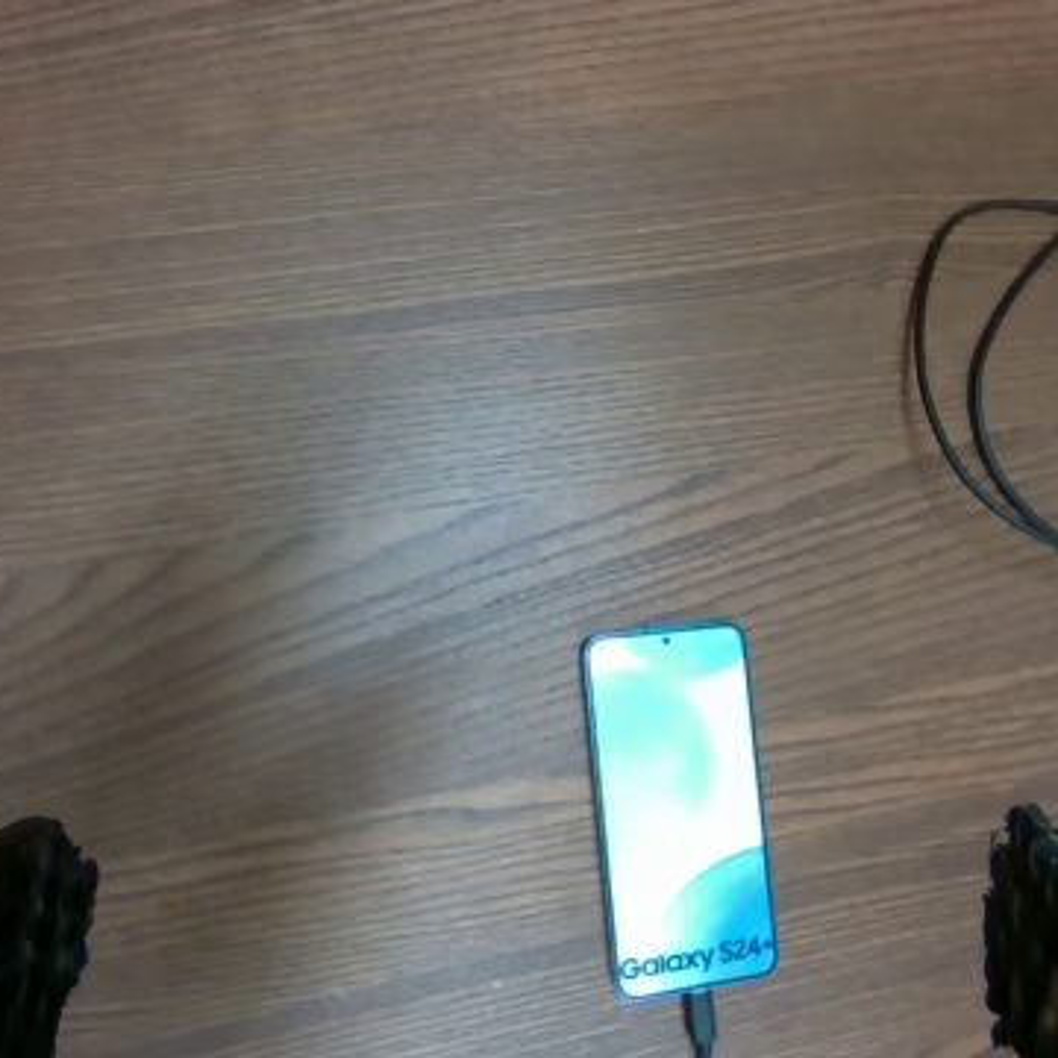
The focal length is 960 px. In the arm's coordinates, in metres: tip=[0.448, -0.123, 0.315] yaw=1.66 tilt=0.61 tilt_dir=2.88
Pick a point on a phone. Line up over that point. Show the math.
Phone: at (665, 674)
Where the gripper would land: (366, 687)
Error right in the picture: about 0.130 m
Error up in the picture: about 0.006 m
Picture right, in the arm's axes = (cos(yaw), sin(yaw)) = (cos(1.66), sin(1.66)) = (-0.089, 0.996)
Picture up, in the arm's axes = (-sin(yaw), cos(yaw)) = (-0.996, -0.089)
Move = error right * picture right + error up * picture up = 0.130 * (-0.089, 0.996) + 0.006 * (-0.996, -0.089) = (-0.018, 0.129) m
New position = tip + move = (0.448, -0.123) + (-0.018, 0.129) = (0.430, 0.006) m
Length of the move = sqrt((-0.018)^2 + 0.129^2) = 0.130 m
Lined up before the move (within 0.02 m)? 0.130 >= 0.02, so no
